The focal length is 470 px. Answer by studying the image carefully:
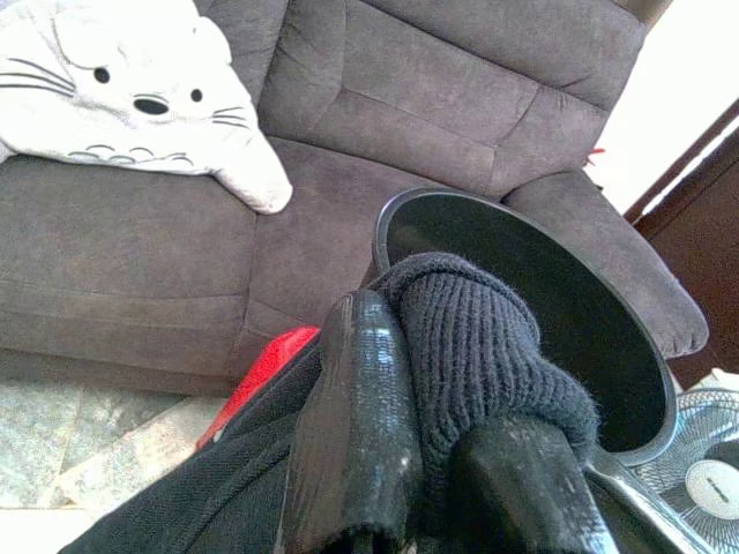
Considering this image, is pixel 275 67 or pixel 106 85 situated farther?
pixel 275 67

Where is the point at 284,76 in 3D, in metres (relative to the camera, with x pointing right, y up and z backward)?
(-0.172, 0.393, -0.909)

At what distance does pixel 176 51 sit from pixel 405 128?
0.515 m

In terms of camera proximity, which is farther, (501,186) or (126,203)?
(501,186)

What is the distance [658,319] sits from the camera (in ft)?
2.967

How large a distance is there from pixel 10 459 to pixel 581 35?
139.5 cm

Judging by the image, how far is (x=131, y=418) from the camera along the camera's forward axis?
2.784ft

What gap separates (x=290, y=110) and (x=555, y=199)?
0.661 metres

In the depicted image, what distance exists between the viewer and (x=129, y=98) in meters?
0.591

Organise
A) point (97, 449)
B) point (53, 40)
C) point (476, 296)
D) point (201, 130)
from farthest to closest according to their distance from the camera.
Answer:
point (97, 449) > point (201, 130) > point (53, 40) > point (476, 296)

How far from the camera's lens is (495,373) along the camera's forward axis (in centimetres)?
6.0

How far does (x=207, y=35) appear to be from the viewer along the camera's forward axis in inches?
25.88

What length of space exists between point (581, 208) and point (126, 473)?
109.4cm

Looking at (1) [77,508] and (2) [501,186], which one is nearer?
(1) [77,508]

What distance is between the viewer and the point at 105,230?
0.608 metres

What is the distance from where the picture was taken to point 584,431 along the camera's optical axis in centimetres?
6.2

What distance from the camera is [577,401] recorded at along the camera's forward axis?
60 millimetres

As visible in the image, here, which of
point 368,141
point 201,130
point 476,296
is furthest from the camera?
point 368,141

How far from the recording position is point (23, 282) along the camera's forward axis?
1.864 ft

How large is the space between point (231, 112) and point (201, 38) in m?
0.104

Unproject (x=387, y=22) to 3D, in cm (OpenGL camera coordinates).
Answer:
(3.1, 52.0, -94.5)

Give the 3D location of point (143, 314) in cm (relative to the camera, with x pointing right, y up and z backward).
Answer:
(-30.9, -5.1, -62.7)

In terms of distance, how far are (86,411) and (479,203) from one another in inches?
30.26
